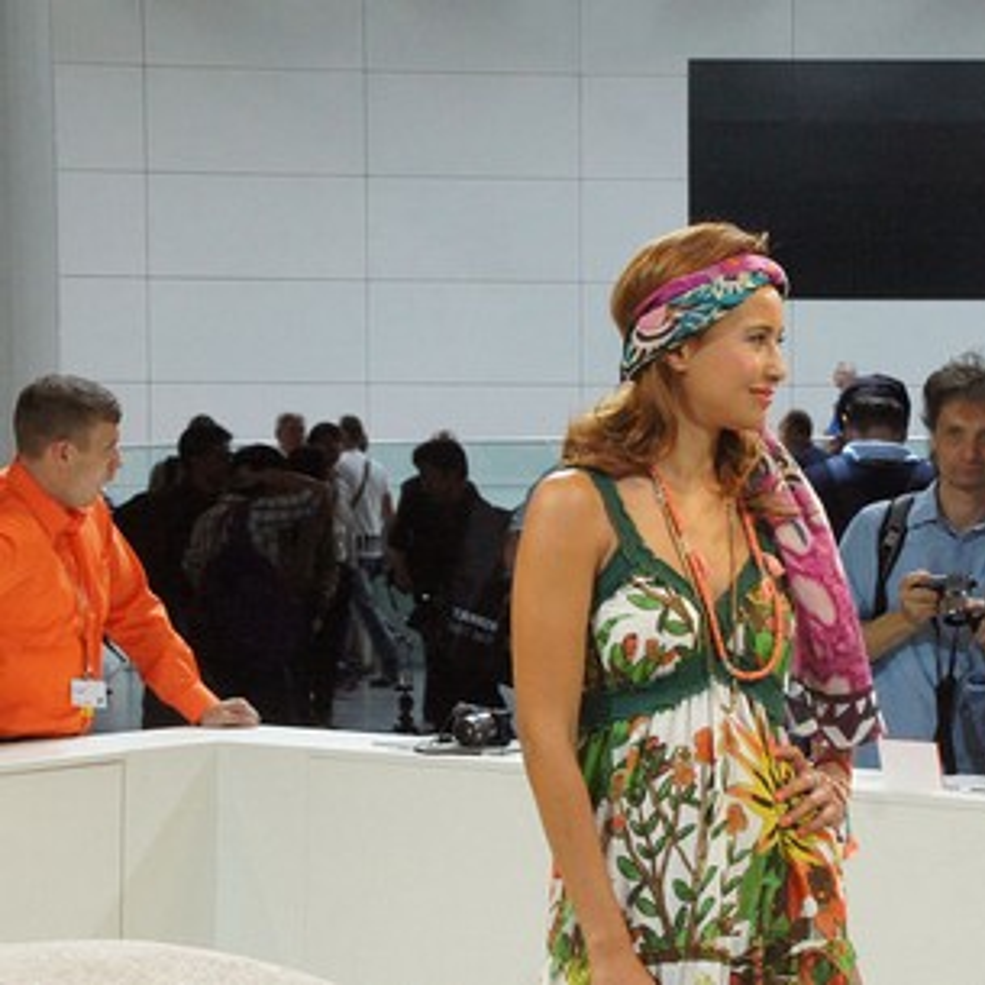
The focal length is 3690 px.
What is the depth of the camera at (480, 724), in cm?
695.0
